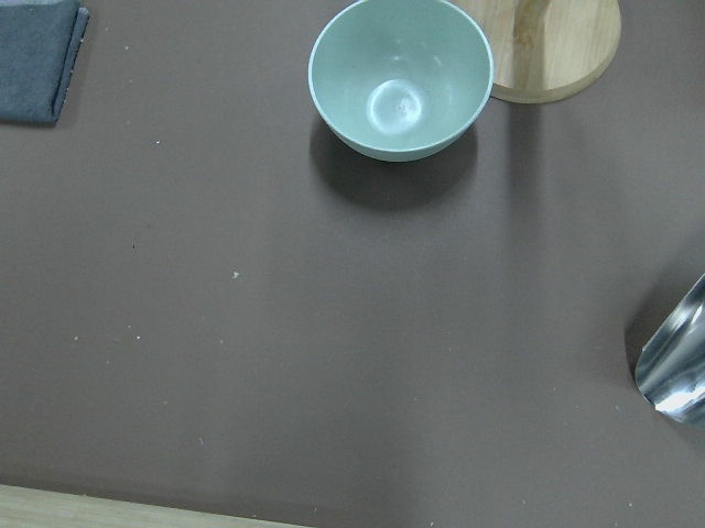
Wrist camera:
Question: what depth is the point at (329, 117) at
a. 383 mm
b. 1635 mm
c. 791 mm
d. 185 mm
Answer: a

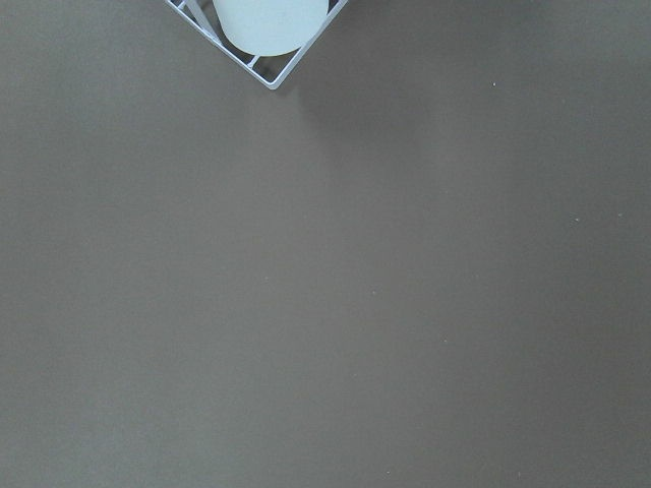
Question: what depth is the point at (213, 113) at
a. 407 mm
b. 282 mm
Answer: a

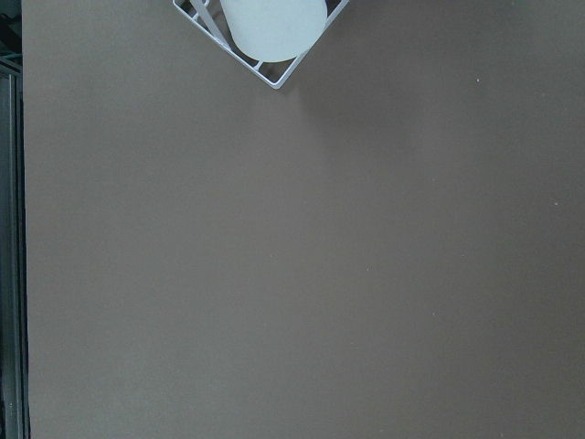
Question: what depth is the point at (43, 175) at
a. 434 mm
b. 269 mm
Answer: a

